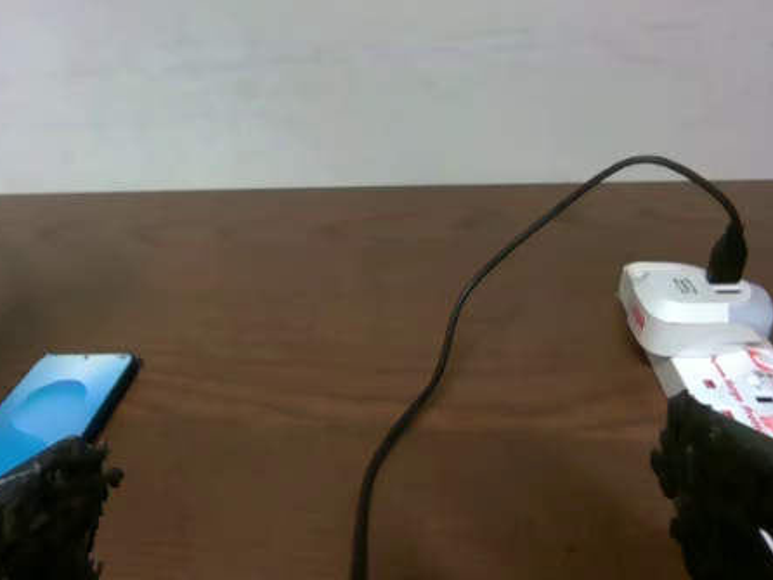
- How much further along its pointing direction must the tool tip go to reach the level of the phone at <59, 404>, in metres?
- 0.205m ahead.
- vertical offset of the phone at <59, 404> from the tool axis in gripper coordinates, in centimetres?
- Move 15.0cm down.
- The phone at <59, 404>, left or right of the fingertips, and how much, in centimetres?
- I'd say 18.5cm left.
